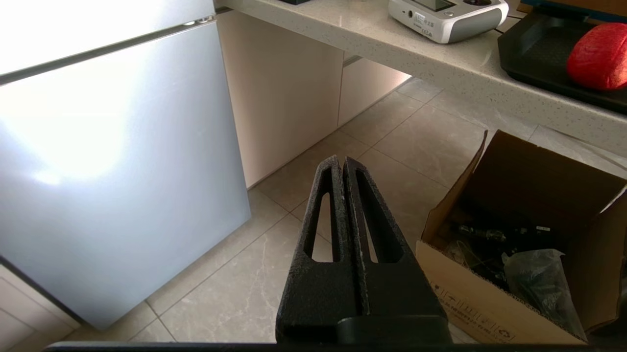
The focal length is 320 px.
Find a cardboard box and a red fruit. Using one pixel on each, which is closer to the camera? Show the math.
Cardboard box: pixel (525, 181), depth ≈ 110.5 cm
Red fruit: pixel (597, 60), depth ≈ 41.1 cm
Comparison: 41.1 < 110.5
Closer: red fruit
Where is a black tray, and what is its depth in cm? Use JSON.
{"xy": [536, 44], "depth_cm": 55.1}
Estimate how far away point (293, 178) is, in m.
1.440
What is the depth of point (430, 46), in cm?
54.1
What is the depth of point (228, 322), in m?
1.008
